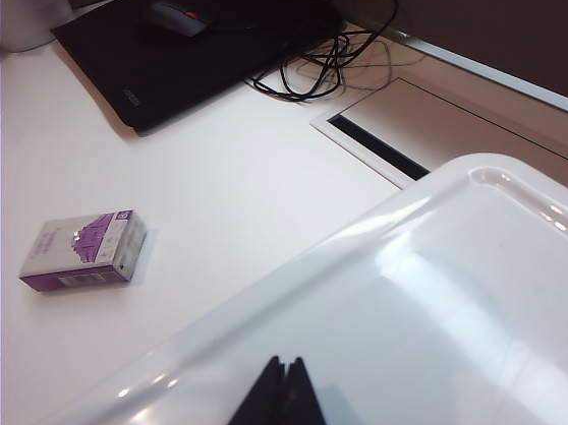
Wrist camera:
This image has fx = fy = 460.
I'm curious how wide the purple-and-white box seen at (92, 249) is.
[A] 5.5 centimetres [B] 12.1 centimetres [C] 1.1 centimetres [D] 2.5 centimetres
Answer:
A
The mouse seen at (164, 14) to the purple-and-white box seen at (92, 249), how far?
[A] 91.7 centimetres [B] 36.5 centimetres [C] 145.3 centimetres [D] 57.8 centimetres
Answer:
B
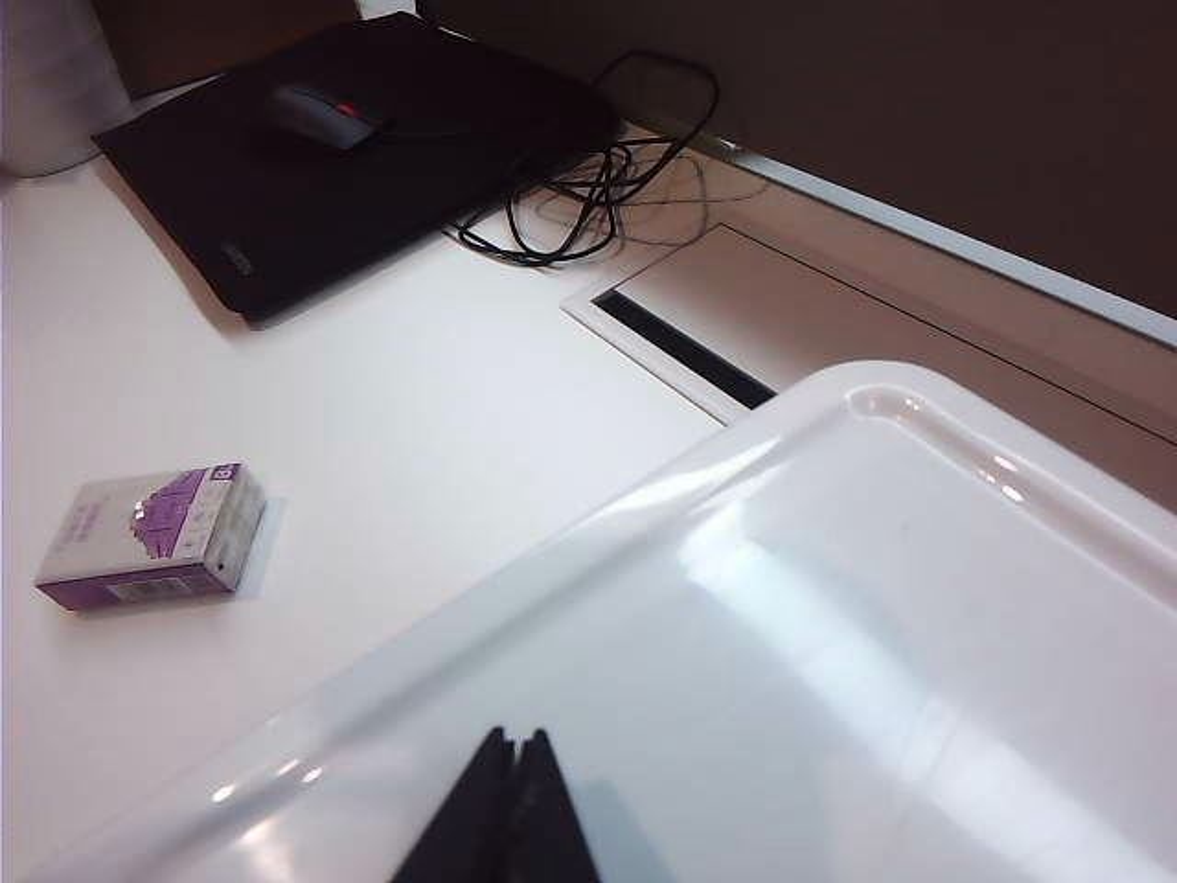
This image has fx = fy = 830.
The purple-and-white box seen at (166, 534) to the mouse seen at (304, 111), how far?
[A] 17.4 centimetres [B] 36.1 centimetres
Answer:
B
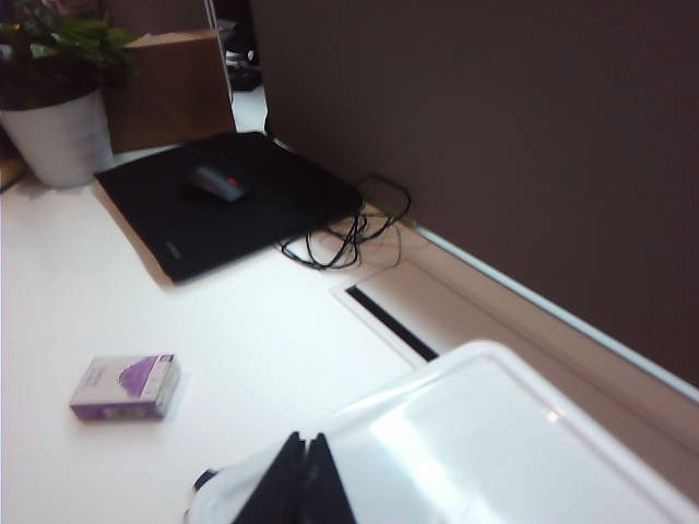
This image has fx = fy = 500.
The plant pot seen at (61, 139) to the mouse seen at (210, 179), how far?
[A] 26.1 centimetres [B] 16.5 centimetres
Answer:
A
